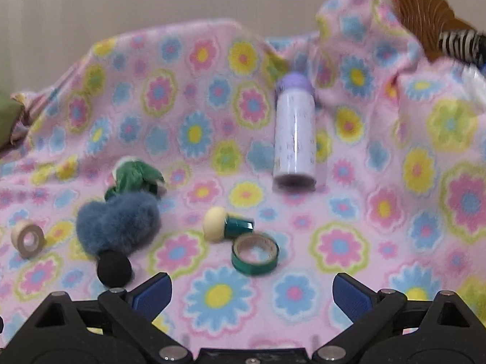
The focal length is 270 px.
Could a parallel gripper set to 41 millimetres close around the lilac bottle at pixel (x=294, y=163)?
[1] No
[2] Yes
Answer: 1
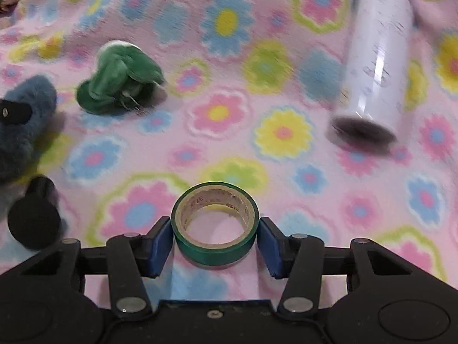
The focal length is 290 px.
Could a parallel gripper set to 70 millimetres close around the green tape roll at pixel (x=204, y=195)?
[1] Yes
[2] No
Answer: 1
